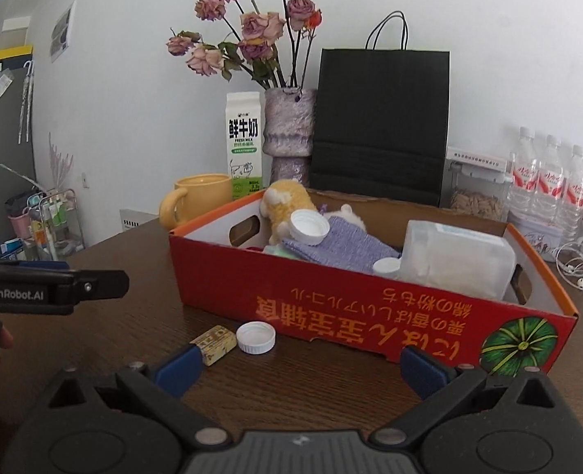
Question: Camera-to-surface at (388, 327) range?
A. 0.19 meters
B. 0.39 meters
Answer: A

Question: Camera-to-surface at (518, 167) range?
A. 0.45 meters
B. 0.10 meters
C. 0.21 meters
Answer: A

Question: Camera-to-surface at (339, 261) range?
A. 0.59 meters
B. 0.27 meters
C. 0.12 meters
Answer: B

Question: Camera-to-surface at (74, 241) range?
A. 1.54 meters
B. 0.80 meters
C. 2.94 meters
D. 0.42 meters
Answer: A

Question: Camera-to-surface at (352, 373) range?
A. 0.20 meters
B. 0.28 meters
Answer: A

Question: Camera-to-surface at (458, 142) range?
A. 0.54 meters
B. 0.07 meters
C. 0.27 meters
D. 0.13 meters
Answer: A

